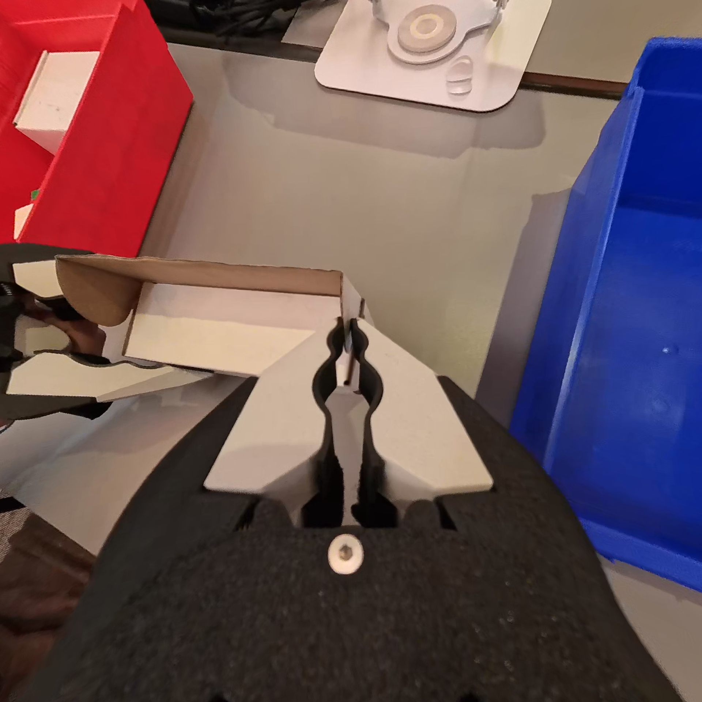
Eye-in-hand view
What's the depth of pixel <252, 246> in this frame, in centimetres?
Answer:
31.6 centimetres
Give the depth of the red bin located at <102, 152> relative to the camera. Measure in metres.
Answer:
0.279 metres
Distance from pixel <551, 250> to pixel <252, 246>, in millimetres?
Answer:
290 millimetres
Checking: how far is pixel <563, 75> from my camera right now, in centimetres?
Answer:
29.3 centimetres
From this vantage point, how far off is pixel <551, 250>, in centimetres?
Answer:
26.1 centimetres
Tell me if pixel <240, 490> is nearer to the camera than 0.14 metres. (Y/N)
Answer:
Y
